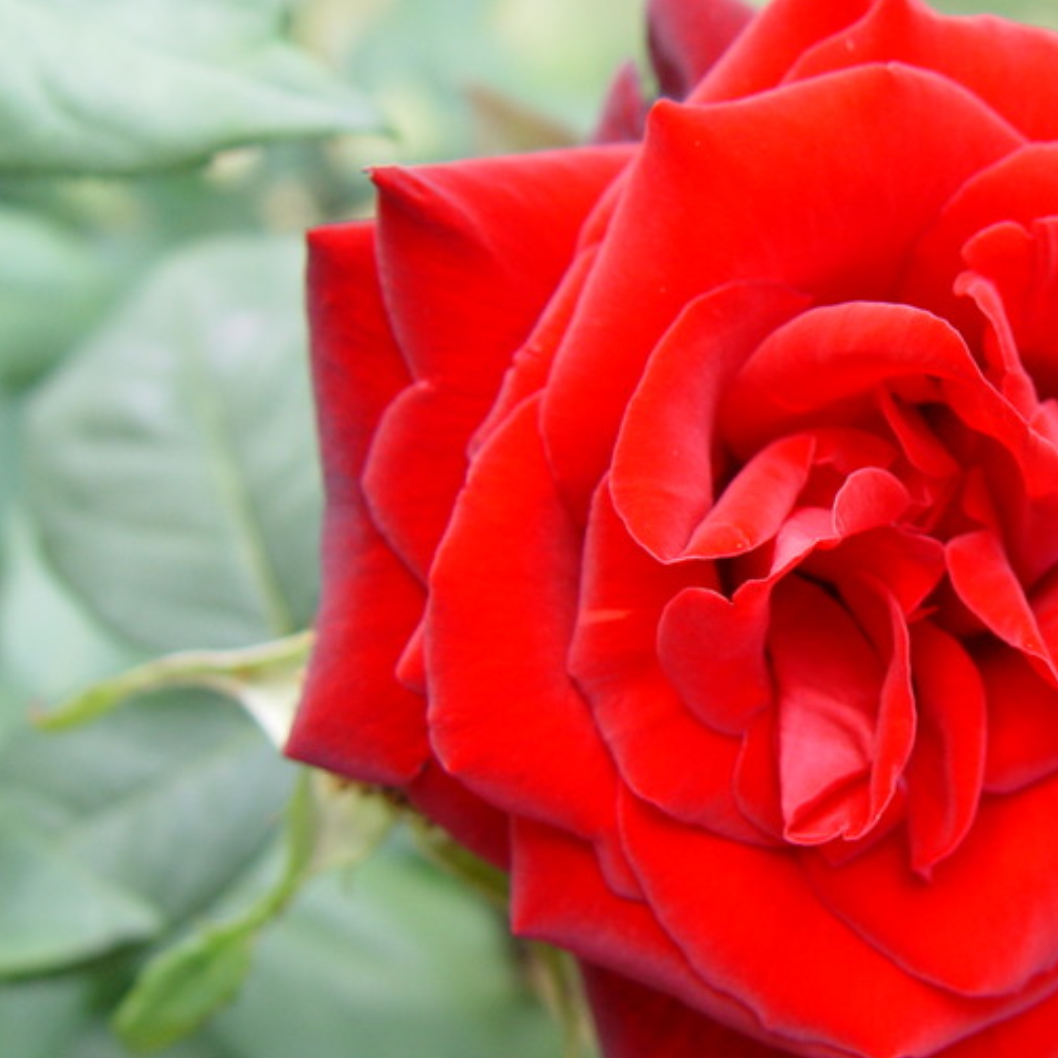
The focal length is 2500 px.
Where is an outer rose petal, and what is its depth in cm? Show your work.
Pixel: (349, 540)
Endpoints: (345, 225), (366, 779)
Size in pixels = sqrt((366 - 345)**2 + (779 - 225)**2) = 554 px
True size ~ 4.2 cm
Distance from the camera = focal length * true size / size in pixels = 2500 * 4.2 / 554 = 19.0 cm
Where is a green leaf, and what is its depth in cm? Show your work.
Pixel: (187, 454)
Endpoints: (166, 647), (217, 240)
Size in pixels = sqrt((217 - 166)**2 + (647 - 240)**2) = 410 px
True size ~ 4.1 cm
Distance from the camera = focal length * true size / size in pixels = 2500 * 4.1 / 410 = 25.0 cm
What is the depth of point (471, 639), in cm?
18.2
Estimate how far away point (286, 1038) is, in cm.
25.4
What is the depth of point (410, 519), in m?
0.187
